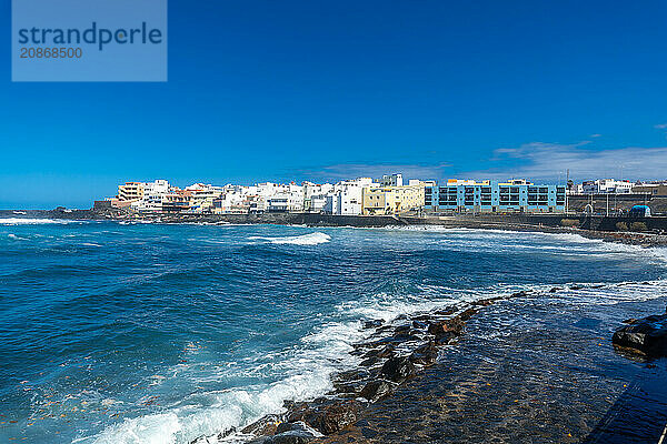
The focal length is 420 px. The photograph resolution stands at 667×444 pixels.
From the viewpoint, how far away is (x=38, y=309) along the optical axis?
16016 mm

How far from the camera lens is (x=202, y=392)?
9.23 metres

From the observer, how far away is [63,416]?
821 cm

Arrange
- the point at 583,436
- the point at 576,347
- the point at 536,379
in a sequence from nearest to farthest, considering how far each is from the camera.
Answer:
the point at 583,436, the point at 536,379, the point at 576,347

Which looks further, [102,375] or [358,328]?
[358,328]

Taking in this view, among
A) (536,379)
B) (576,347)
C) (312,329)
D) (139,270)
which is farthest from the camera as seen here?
(139,270)

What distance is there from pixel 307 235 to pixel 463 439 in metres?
52.3

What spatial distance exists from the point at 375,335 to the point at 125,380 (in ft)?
23.6

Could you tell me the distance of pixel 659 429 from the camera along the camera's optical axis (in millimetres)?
6879

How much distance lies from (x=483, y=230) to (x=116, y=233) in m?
58.0

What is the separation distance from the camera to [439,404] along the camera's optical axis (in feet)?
26.7

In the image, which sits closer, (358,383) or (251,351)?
(358,383)

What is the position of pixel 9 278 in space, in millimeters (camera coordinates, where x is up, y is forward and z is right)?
(-2994, 22156, -17284)

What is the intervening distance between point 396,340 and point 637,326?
6.75 meters

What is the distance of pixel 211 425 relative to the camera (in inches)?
310

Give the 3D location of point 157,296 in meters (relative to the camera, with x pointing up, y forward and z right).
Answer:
(-3.40, 18.80, -7.97)

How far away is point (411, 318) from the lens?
603 inches

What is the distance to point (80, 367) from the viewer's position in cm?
1061

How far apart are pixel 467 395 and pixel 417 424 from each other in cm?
163

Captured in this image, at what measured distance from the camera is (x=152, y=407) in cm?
855

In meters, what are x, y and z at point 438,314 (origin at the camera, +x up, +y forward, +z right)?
(-3.50, 15.67, 3.96)

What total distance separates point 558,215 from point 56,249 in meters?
75.1

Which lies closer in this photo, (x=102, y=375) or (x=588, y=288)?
(x=102, y=375)
